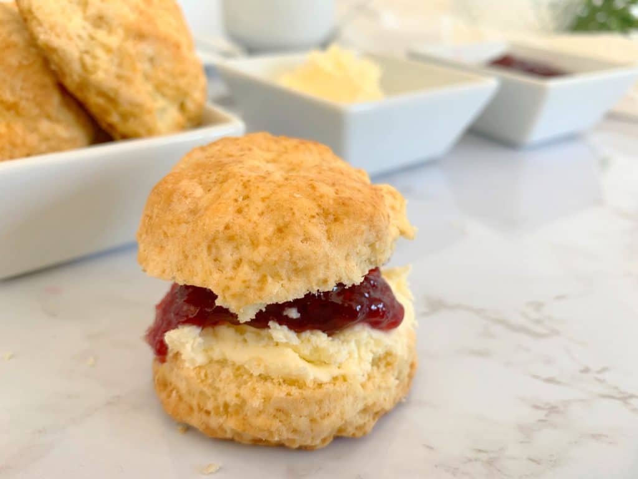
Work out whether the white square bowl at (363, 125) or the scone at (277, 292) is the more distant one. The white square bowl.
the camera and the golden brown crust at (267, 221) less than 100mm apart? No.
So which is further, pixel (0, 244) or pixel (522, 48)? Pixel (522, 48).
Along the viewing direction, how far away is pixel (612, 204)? Around 335mm.
